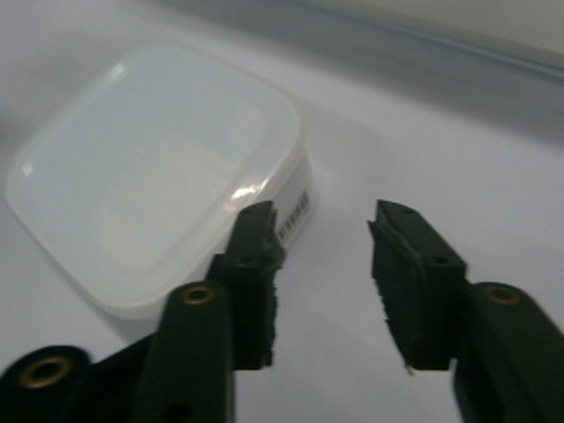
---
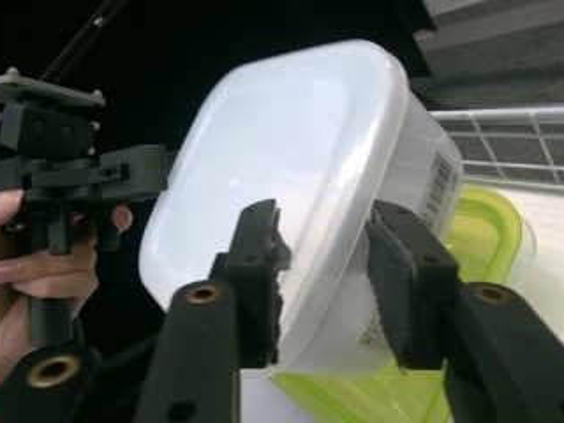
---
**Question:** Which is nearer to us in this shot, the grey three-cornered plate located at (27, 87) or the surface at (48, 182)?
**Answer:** The surface at (48, 182)

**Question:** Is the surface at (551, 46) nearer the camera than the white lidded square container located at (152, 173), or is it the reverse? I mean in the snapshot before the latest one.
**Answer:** The white lidded square container located at (152, 173)

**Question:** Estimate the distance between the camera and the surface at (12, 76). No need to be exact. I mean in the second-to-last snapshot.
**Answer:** 0.34 meters

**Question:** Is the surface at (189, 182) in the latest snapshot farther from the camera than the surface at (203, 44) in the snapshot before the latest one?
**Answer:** No

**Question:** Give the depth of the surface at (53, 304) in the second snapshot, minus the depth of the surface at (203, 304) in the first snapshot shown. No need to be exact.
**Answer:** 0.16 meters

